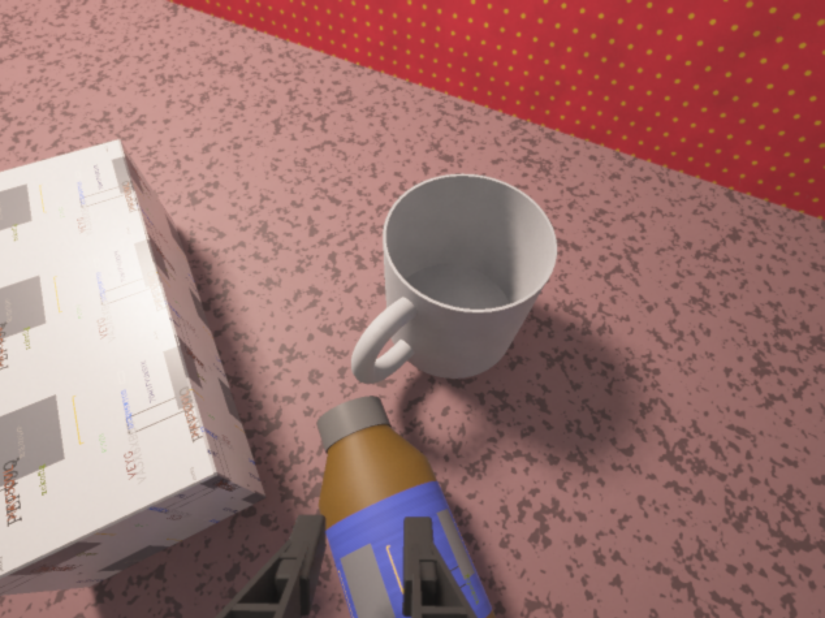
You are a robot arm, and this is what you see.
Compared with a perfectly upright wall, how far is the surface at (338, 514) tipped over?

47°

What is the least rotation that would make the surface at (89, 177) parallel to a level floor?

0°

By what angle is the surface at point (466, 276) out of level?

0°

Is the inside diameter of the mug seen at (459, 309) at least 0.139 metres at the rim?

nope

